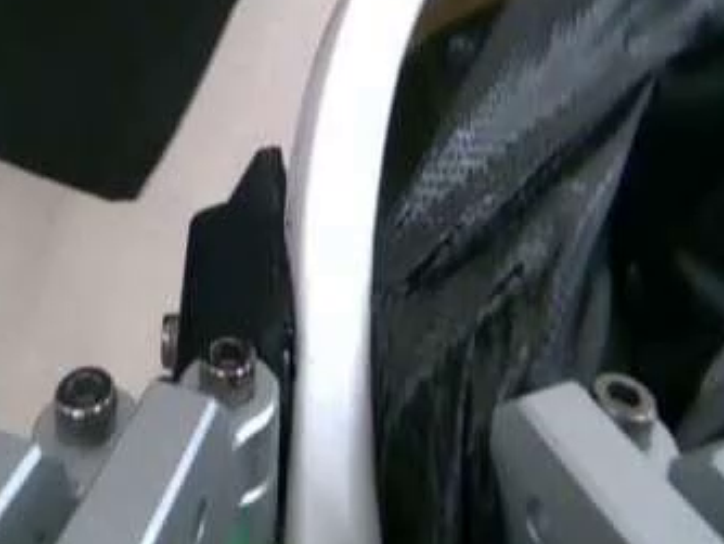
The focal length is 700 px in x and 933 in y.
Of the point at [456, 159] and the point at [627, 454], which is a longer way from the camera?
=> point at [456, 159]
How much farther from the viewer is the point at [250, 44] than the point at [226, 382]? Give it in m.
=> 0.375
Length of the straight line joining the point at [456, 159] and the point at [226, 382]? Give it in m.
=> 0.050
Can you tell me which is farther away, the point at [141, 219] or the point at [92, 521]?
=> point at [141, 219]
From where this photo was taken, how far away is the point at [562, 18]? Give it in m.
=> 0.131
